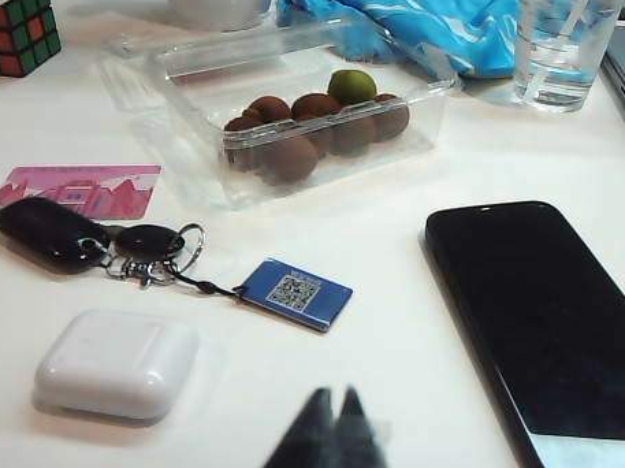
Are my fingertips within 100 millimetres of the blue tag at <296, 293>?
no
Let me know the depth of the white earbud case at <118, 363>. In mm, please. Tell me briefly.
243 millimetres, roughly.
How far ahead, along the approach direction, is the straw at <569, 26> from the gripper fingers in mm? Tell me briefly.
About 377 millimetres.
How far left or right of the fingertips is the pink card at <77, 190> in mm? Tell me briefly.
It comes to 179 millimetres to the left.
